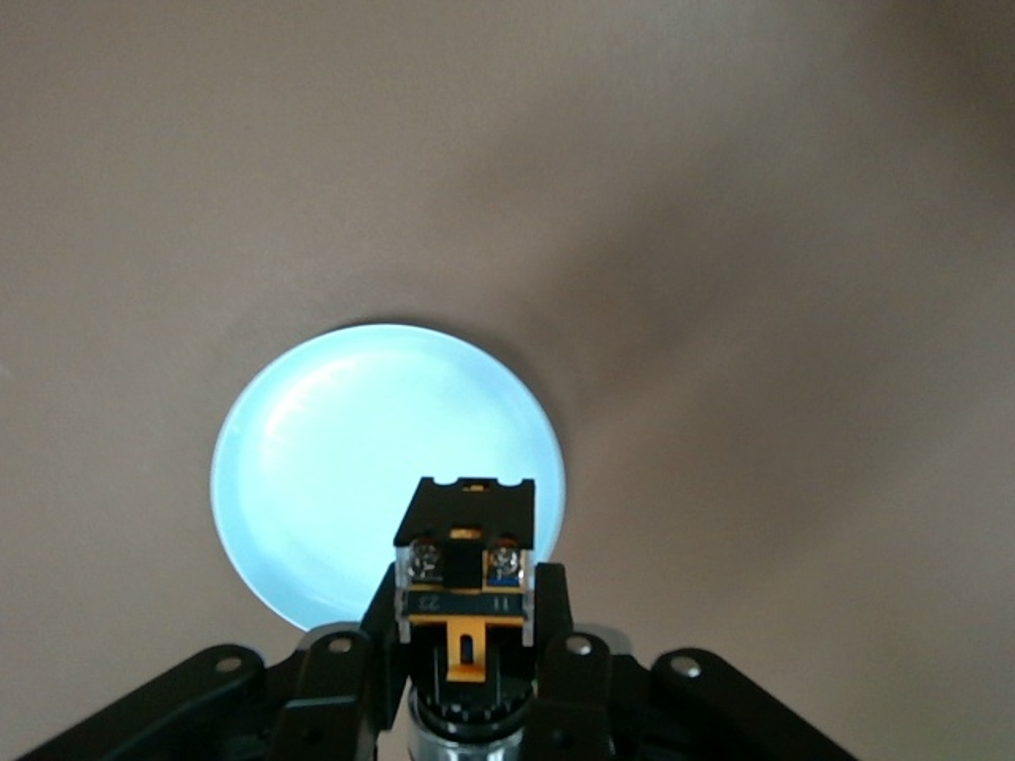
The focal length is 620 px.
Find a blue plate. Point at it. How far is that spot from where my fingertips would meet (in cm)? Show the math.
Where the fingertips would meet: pixel (473, 619), depth ≈ 16.4 cm
Blue plate: pixel (333, 458), depth ≈ 33.2 cm
Forward = object depth - fingertip depth = 33.2 - 16.4 = 16.8 cm
Right of the fingertips ≈ -8.6 cm
Down from the fingertips ≈ -2.4 cm
Total distance = √(forward² + right² + down²) = √(16.8² + (-8.6)² + (-2.4)²) = 19.0 cm
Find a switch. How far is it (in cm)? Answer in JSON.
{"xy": [468, 546], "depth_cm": 11.6}
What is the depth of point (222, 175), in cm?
30.2
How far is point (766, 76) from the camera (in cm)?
31.7
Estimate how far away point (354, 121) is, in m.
0.30
